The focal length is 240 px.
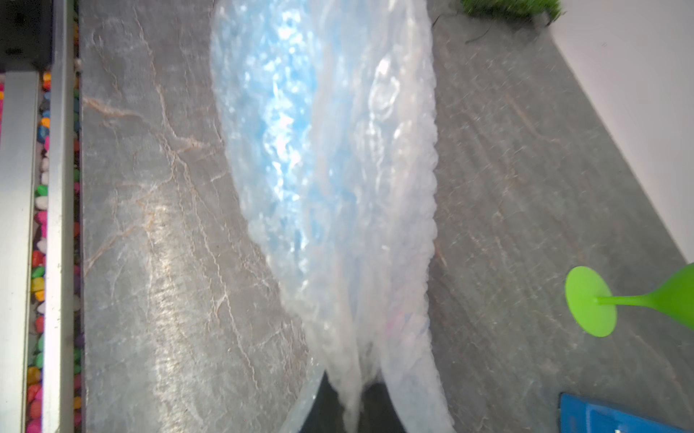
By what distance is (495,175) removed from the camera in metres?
0.319

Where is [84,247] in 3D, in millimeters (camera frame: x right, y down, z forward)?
(-201, 26, 185)

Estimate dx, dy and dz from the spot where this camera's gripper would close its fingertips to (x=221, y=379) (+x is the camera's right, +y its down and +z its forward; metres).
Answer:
(-0.096, 0.067, 0.086)

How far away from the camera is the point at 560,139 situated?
378mm

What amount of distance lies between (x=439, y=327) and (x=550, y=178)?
270mm

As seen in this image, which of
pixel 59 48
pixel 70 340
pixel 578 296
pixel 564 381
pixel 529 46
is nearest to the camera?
pixel 70 340

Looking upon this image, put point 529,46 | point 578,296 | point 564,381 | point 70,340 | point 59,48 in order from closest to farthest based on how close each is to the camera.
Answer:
point 70,340
point 59,48
point 564,381
point 578,296
point 529,46

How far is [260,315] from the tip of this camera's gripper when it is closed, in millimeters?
132

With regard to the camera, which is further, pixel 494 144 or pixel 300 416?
pixel 494 144

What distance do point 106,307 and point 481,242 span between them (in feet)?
1.138

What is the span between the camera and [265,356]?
7.59 inches

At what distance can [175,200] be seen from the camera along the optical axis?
0.691 feet

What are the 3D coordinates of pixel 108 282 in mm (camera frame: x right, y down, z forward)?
(-179, 50, 182)

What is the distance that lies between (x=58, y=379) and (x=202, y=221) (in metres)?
0.126

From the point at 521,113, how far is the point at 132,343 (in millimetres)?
517

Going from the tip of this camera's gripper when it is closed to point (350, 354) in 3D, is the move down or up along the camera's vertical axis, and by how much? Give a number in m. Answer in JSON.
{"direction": "up", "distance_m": 0.018}

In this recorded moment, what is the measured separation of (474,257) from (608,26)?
18.79 inches

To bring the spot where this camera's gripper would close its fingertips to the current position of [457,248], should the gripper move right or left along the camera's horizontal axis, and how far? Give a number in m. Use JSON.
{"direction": "right", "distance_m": 0.120}

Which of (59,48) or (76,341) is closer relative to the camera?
(76,341)

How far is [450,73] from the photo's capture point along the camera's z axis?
35.8cm

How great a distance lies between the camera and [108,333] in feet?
0.567

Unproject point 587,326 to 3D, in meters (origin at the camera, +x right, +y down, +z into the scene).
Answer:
(0.276, 0.126, 0.281)

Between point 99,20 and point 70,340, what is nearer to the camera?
point 70,340

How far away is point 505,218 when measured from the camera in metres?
0.301

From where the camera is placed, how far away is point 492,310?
258 mm

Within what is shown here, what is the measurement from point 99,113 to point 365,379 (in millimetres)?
298

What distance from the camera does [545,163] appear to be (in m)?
0.353
